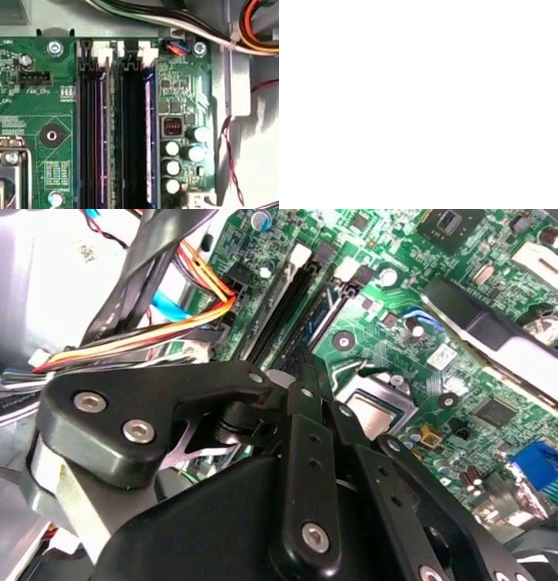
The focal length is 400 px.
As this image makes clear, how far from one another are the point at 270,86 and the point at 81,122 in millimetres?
107

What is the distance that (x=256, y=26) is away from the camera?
190 millimetres

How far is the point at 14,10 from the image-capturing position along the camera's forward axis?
0.18 m

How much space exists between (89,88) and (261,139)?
9.9cm

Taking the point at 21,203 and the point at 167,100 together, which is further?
the point at 167,100

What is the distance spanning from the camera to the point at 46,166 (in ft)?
0.62

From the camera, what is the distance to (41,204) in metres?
0.19

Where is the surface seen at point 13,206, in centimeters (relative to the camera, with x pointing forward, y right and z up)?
(18.0, -6.0, -4.8)

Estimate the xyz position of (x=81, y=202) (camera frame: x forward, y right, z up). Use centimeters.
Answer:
(19.0, -2.8, -4.8)

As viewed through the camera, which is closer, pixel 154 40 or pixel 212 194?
pixel 212 194

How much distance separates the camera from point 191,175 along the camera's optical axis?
197 millimetres

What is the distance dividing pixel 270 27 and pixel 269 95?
0.170 feet

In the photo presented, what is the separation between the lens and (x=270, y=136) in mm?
227

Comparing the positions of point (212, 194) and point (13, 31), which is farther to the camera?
point (13, 31)

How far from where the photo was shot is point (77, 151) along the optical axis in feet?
0.63

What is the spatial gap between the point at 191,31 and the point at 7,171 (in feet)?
0.36

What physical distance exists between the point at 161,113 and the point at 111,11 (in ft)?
0.18

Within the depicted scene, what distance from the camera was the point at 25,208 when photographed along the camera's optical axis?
0.605 ft

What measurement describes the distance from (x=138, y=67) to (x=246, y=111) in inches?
2.50

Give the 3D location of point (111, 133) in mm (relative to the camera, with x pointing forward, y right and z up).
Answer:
(195, -14, -14)

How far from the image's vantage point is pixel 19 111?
0.19m
